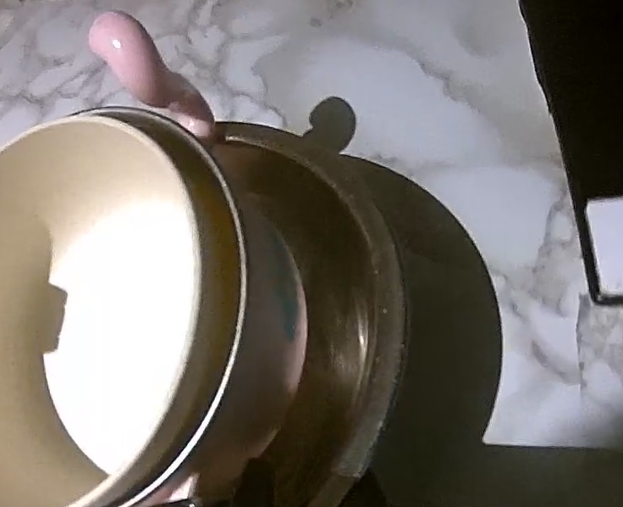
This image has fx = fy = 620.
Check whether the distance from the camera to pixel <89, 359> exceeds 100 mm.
Yes

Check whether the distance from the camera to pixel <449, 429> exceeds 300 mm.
No

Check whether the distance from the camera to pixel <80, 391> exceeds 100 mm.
Yes

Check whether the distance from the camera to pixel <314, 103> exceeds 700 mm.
No

